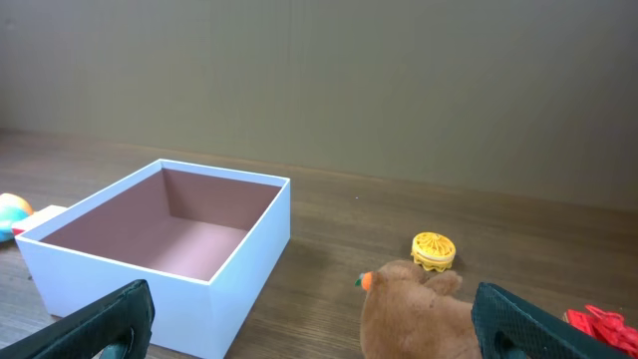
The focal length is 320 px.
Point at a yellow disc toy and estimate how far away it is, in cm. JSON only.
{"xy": [433, 250], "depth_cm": 39.1}
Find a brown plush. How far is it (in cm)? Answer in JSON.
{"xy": [424, 314], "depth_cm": 23.5}
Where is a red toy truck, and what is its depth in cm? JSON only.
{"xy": [598, 324], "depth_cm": 31.8}
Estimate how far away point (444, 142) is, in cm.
57.7
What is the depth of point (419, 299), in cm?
24.6
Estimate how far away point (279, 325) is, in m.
0.313
